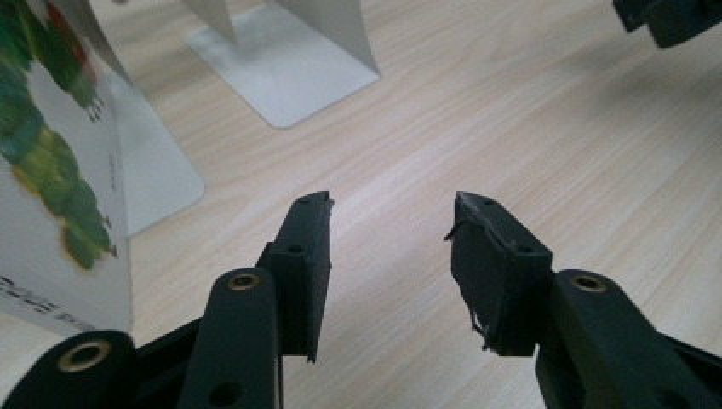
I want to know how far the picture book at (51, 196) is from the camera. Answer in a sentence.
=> Relative to the camera, the picture book at (51, 196) sits at a depth of 5.1 inches.
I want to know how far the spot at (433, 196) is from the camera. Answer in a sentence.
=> Relative to the camera, the spot at (433, 196) sits at a depth of 7.7 inches.
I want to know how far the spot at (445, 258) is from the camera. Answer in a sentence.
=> Relative to the camera, the spot at (445, 258) sits at a depth of 6.9 inches.
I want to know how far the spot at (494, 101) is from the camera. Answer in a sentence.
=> Relative to the camera, the spot at (494, 101) sits at a depth of 9.5 inches.
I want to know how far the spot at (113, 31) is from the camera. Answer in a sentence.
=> Relative to the camera, the spot at (113, 31) sits at a depth of 11.2 inches.
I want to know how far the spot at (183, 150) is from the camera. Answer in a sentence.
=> Relative to the camera, the spot at (183, 150) sits at a depth of 8.3 inches.
